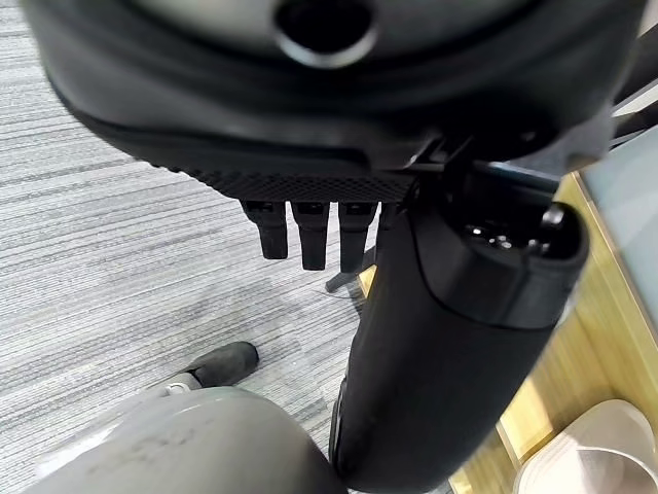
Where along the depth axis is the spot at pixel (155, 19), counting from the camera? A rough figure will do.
~0.04 m
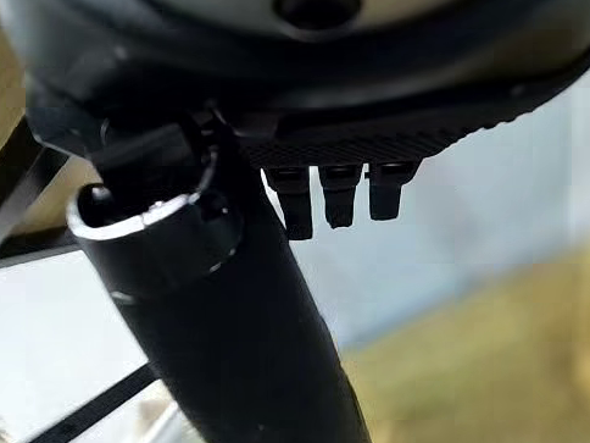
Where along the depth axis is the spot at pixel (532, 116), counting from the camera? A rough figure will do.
~0.24 m
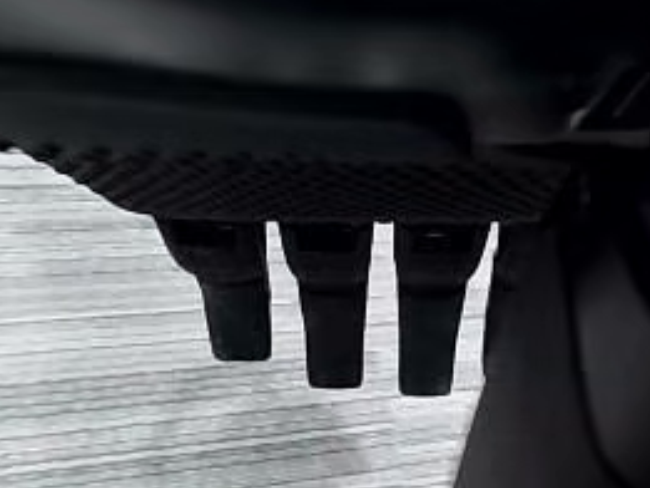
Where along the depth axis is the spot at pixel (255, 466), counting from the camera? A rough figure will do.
~0.54 m
